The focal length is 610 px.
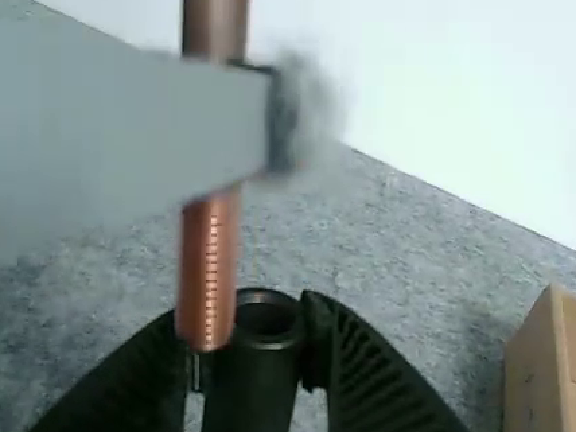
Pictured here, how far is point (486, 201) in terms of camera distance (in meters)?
0.46

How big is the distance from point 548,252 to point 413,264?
120 millimetres

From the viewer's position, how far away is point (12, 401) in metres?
0.23

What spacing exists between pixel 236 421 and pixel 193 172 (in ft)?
0.24

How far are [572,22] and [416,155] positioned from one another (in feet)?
0.45

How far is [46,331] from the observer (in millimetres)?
257

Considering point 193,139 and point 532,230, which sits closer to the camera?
point 193,139

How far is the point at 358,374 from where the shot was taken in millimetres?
105

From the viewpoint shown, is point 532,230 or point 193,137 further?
point 532,230

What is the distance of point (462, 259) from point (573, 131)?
0.12 metres

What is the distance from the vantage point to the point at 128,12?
20.41 inches

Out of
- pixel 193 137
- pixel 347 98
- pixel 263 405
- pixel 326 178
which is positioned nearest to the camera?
pixel 193 137

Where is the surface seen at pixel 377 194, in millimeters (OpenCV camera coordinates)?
(64, -15, 430)

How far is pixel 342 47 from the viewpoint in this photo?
45.2cm

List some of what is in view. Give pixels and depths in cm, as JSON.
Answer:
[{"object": "black sleeve", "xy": [250, 388], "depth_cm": 11.9}]

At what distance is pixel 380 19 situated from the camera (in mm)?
432

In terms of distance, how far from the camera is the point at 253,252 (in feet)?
1.11

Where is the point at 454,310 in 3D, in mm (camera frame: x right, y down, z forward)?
(94, 53, 345)
